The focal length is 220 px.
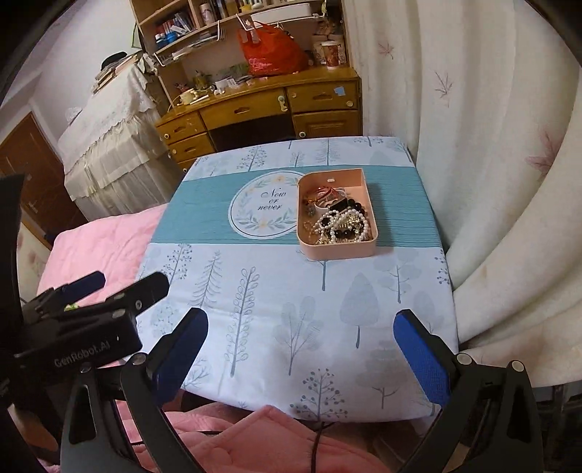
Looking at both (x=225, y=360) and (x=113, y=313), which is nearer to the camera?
(x=113, y=313)

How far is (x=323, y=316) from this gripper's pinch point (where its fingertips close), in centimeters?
21.4

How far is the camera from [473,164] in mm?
239

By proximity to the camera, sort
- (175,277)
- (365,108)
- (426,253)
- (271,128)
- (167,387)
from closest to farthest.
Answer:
(167,387) → (426,253) → (175,277) → (365,108) → (271,128)

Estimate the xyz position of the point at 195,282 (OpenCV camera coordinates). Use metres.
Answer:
(-0.203, 0.065, 0.403)

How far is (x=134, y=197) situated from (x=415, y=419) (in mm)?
1939

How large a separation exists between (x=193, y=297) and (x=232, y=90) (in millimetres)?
1107

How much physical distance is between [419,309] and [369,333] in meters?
0.090

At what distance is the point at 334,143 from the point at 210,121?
0.853 metres

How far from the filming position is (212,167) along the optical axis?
2.041ft

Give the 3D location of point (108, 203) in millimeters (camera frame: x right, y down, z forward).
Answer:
(-1641, -396, 1381)

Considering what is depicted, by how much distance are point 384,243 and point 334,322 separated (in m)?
0.164

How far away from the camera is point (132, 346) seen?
80 millimetres

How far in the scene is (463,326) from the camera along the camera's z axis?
25.8 centimetres

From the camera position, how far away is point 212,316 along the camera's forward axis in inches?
14.12

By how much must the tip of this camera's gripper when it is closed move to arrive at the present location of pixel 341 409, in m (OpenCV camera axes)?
(0.057, 0.184, 0.120)

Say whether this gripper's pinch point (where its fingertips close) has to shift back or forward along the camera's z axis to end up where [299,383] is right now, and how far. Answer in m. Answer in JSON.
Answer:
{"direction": "forward", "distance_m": 0.151}

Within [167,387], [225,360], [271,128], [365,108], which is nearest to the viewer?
[167,387]

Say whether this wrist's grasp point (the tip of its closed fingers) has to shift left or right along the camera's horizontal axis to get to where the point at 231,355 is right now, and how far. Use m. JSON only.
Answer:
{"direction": "left", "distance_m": 0.109}

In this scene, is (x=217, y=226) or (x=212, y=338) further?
(x=217, y=226)

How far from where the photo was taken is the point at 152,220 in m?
0.749

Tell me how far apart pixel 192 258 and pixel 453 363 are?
0.472 m

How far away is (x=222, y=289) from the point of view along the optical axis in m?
0.385

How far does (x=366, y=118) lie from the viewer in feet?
2.750

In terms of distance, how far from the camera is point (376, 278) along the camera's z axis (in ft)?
1.138

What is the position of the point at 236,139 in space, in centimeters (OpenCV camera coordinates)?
(-35.6, -63.1, 113.4)
